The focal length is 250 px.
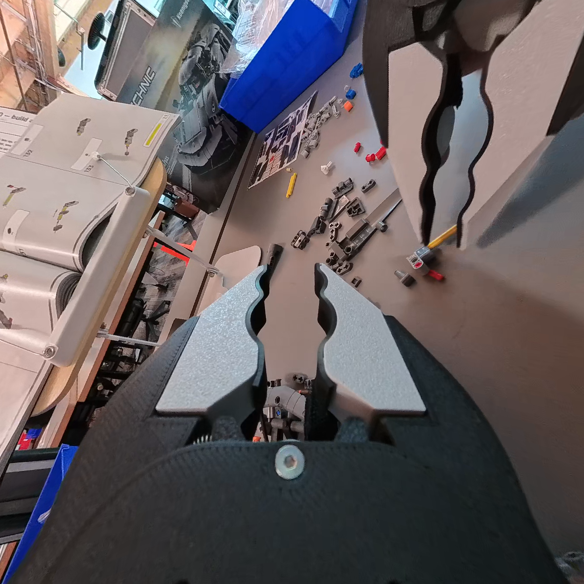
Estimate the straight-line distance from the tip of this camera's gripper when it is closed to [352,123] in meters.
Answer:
0.28

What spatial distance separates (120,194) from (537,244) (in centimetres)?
38.6

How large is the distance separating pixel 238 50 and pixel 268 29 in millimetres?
126

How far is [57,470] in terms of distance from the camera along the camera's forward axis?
44.8 cm

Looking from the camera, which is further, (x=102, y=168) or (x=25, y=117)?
(x=25, y=117)

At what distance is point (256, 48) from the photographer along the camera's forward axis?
18.44 inches

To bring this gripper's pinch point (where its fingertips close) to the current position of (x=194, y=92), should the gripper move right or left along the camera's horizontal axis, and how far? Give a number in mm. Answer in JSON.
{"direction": "left", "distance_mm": 220}

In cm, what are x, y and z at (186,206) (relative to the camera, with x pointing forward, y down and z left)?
(406.1, -141.9, 174.2)

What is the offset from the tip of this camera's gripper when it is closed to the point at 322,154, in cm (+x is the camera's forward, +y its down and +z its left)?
(19.7, -18.1, -4.4)

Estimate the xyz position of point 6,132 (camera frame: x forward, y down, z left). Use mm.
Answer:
(334, -217, 389)

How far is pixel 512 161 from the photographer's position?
0.351 feet

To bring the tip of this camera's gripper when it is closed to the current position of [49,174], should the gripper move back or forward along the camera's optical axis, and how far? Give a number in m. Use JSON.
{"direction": "forward", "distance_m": 0.150}

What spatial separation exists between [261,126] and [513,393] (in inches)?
26.39

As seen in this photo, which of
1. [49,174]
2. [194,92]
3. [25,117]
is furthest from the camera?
[194,92]

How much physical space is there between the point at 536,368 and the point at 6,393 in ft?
1.43

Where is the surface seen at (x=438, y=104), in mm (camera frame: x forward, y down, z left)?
(114, -88, -68)

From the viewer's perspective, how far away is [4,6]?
3710 mm

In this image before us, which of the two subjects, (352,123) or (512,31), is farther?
(352,123)

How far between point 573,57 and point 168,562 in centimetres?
17.3

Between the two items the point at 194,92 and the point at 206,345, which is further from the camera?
the point at 194,92

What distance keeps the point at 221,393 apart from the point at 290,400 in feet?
0.45

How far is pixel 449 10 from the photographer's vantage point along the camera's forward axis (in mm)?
100

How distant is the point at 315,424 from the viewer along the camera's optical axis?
0.17m

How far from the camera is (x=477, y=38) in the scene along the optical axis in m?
0.11

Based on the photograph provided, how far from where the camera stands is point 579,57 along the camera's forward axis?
0.08 metres

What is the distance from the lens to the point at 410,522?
41 millimetres

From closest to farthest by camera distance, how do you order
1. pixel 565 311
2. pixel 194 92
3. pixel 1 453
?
pixel 565 311 → pixel 1 453 → pixel 194 92
